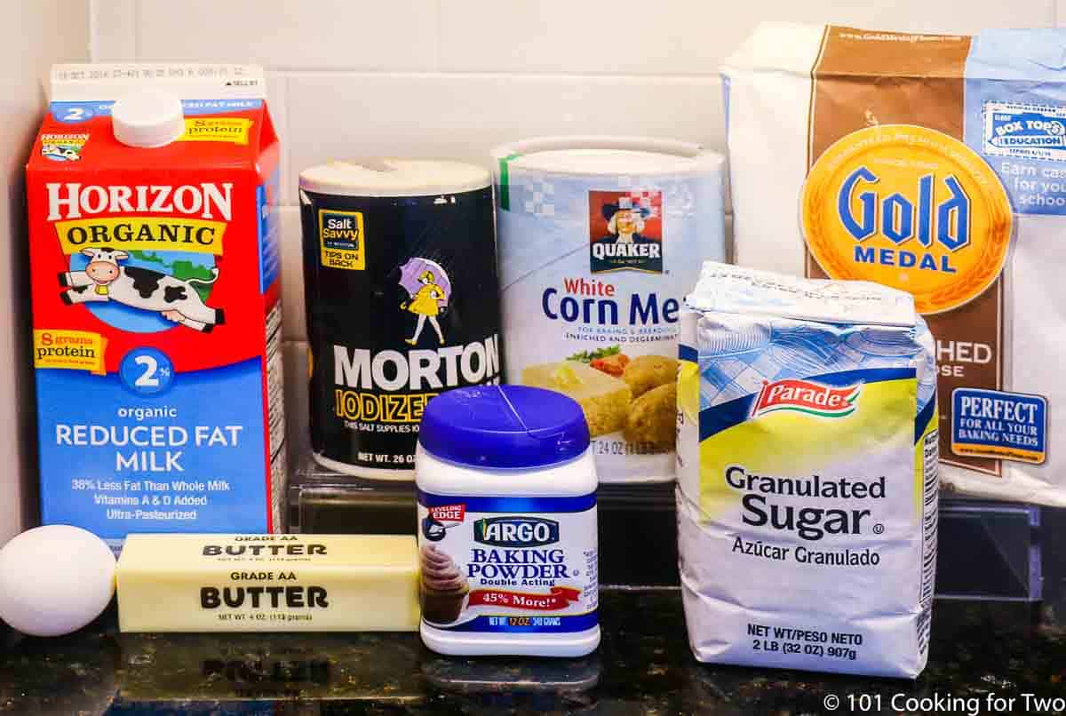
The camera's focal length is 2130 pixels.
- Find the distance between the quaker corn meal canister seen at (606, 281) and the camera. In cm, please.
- Its depth is about 91.5 centimeters.
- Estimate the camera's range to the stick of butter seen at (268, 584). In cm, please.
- Roughly 88.3 centimeters from the viewpoint.
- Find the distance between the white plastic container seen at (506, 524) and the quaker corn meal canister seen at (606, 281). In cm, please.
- Roughly 12.8 centimeters in a straight line.
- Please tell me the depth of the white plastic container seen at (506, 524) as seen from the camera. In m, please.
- 0.847 meters, roughly.
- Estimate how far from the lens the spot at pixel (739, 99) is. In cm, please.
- Depth: 93.5 centimeters.
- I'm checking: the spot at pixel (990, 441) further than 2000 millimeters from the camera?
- no
